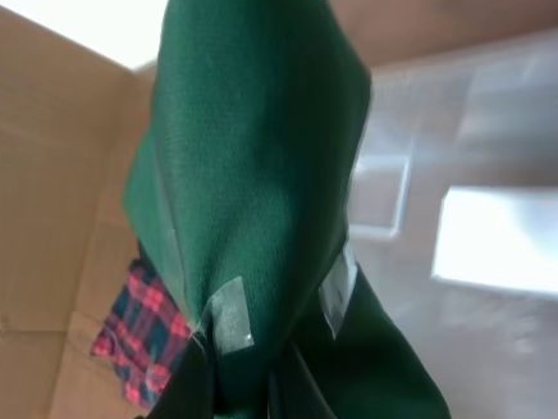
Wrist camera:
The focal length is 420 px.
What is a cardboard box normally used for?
A cardboard box is normally used for storing or transporting goods.

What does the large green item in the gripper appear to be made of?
It appears to be made of woven fabric.

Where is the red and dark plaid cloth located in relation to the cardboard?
The plaid cloth is resting against the cardboard surface on the left side of the view.

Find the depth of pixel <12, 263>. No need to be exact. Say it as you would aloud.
Seventy-six centimetres

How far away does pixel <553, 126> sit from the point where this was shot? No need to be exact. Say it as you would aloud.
Thirty-one centimetres

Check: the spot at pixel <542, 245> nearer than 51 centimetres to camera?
Yes

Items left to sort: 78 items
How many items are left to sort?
There are 78 items left to sort.

